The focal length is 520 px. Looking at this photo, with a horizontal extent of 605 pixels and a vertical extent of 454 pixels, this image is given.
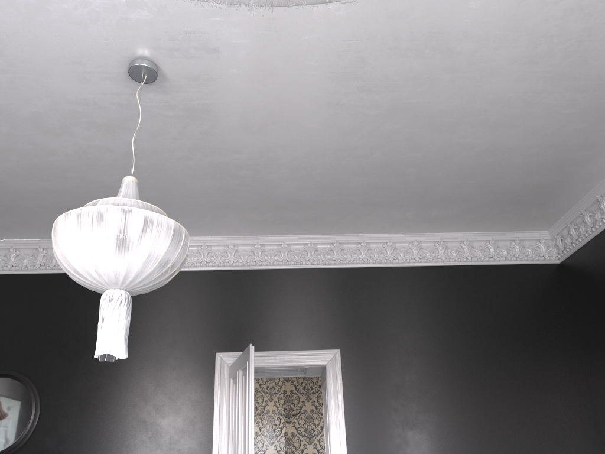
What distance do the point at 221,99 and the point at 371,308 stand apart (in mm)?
3165

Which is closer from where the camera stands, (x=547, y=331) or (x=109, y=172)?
(x=109, y=172)

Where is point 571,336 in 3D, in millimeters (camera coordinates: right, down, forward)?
(3123, 1146, 6092)

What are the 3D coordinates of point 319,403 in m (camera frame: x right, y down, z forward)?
(0.48, 4.55, 14.38)

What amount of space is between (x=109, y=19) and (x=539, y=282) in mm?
5455

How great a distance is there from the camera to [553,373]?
5901 millimetres

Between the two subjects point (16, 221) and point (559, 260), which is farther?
point (559, 260)

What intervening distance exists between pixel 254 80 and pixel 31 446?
4363 mm

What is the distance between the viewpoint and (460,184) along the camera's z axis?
17.7 feet

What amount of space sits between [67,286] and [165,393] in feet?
5.72

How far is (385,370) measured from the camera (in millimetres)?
5841

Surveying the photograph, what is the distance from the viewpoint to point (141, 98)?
4.00 meters

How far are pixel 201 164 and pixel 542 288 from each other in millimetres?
4306

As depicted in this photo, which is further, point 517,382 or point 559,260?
point 559,260

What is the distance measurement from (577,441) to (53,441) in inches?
217

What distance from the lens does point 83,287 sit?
6107mm

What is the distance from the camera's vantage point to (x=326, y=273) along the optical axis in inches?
248

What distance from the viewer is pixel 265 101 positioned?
4082 millimetres

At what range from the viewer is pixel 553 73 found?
154 inches

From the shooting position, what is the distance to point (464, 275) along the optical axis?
20.9 ft

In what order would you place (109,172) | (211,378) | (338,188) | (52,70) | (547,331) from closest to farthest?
(52,70), (109,172), (338,188), (211,378), (547,331)

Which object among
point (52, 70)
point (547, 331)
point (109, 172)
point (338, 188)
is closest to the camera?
point (52, 70)

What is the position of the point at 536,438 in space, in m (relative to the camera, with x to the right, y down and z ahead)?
(2.50, 2.15, 5.60)
